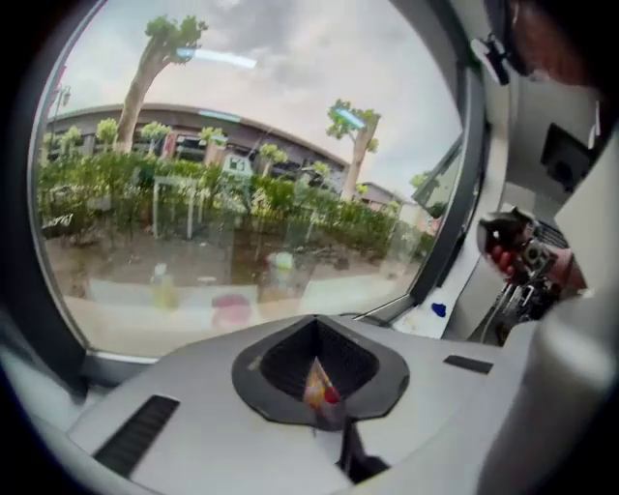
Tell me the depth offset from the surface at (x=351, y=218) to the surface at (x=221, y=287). -0.094 meters.
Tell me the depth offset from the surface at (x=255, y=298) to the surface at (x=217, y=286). -0.073 meters.
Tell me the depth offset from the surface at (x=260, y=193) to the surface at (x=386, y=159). 0.099 meters.
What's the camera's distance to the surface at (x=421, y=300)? 0.795 meters.
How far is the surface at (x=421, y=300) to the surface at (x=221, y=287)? 1.099 meters.
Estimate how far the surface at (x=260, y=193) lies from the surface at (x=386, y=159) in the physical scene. 0.446 meters.
